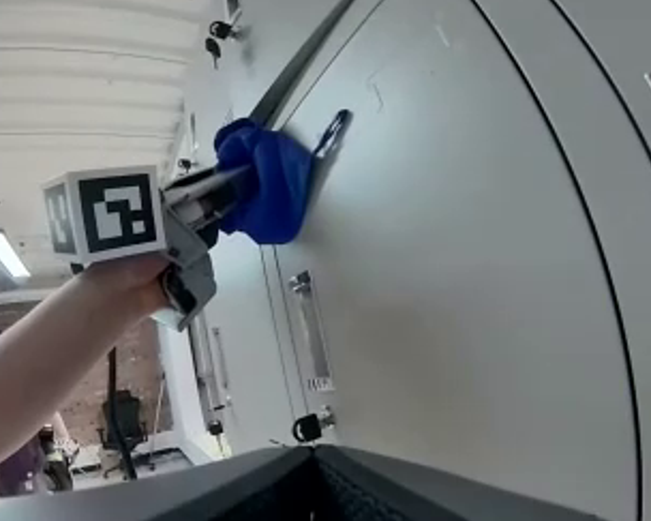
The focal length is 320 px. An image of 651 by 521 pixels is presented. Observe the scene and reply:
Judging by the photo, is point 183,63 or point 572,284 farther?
point 183,63

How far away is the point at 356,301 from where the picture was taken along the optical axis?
8.04 inches

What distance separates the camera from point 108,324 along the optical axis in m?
0.225

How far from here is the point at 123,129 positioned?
2.053 m

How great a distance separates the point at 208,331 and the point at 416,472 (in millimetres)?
478

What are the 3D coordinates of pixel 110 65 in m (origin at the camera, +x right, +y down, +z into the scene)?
(-1.229, -1.159, 1.534)

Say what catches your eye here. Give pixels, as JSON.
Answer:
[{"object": "cloth", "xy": [264, 181]}]

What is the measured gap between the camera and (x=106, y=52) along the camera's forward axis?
4.736 feet

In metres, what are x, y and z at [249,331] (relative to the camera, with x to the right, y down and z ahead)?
(-0.086, 0.080, 0.355)

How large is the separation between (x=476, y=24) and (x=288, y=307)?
0.237 meters

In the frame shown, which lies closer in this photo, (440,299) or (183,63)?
(440,299)

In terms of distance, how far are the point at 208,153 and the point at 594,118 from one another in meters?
0.485

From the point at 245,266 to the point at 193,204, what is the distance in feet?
0.358

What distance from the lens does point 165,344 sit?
3578 mm

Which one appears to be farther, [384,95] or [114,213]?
[114,213]

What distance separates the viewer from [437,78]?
0.149 m

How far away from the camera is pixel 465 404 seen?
13.9 cm

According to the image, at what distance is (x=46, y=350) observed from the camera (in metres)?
0.191
